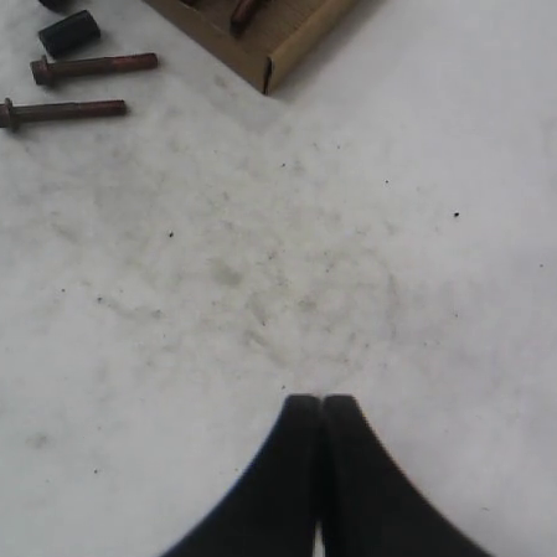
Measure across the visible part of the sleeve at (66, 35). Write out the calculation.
Physical size ≈ 3.4 cm
Edges: (45, 46), (94, 21)
Size in pixels = sqrt((94 - 45)^2 + (46 - 21)^2) = 55 px
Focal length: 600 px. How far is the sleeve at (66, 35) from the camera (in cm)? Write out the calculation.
Distance from the camera = focal length * physical size / size in pixels = 600 * 3.4 / 55 = 37.1 cm
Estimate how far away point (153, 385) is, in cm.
34.4
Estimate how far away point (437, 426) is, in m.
0.36
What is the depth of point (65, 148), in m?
0.37
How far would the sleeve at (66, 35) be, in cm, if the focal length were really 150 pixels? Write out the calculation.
Distance from the camera = focal length * physical size / size in pixels = 150 * 3.4 / 55 = 9.3 cm
